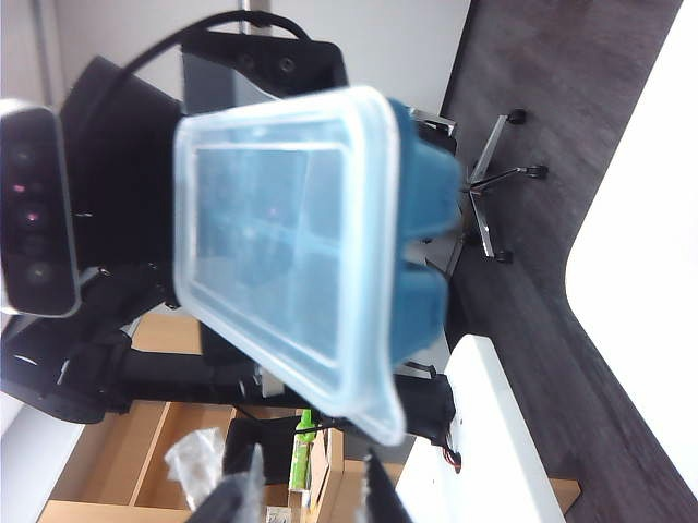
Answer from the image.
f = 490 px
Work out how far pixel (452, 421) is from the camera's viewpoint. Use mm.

508 mm, roughly.

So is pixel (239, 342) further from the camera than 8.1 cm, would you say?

Yes

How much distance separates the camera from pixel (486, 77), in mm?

Pixel (486, 77) sits about 2820 mm away.

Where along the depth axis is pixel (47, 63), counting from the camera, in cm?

The depth is 309.3 cm.

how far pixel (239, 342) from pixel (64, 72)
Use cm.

Straight line: 376.4 cm.

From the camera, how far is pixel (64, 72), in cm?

I'd estimate 319.7 cm.

